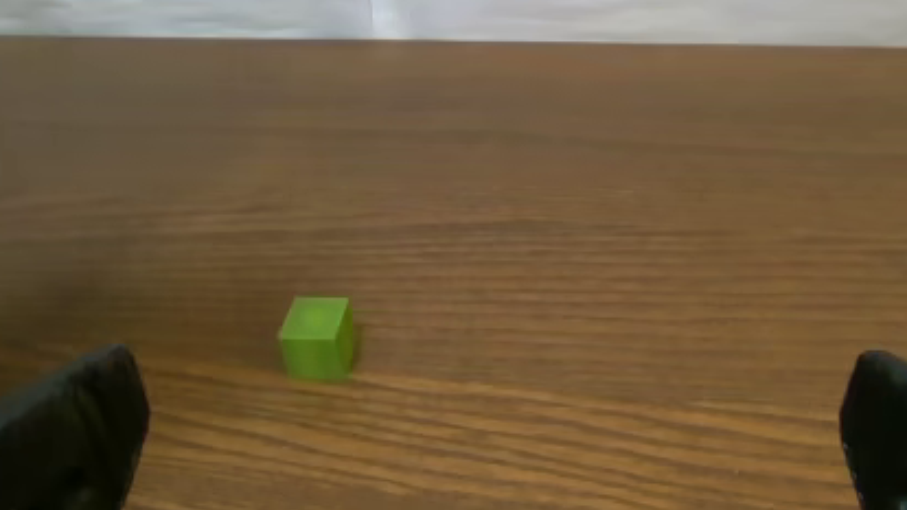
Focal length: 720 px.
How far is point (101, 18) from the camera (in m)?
0.713
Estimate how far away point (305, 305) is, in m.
0.336
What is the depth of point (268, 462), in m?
0.290
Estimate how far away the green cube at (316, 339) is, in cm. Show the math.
Real size ≈ 3.7 cm
Opposite edges: (316, 298), (316, 379)
Size in the image = 379 − 298 = 81 px
Depth = focal length × real size ÷ size in the image = 720 × 3.7 ÷ 81 = 32.9 cm
